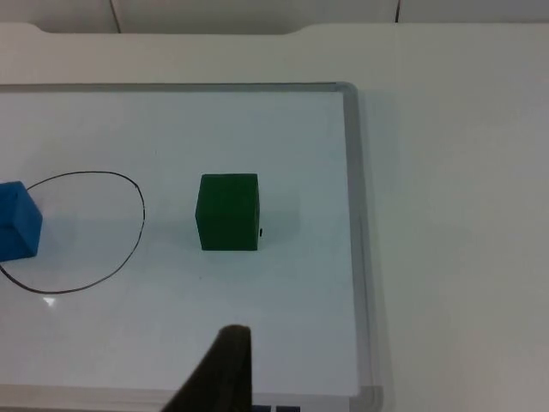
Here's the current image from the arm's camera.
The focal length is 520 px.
required jaw opening for the green cube near (229, 212): 5cm
the green cube near (229, 212) distance from viewpoint: 42cm
distance the blue cube near (17, 233) to the green cube near (229, 212): 18cm
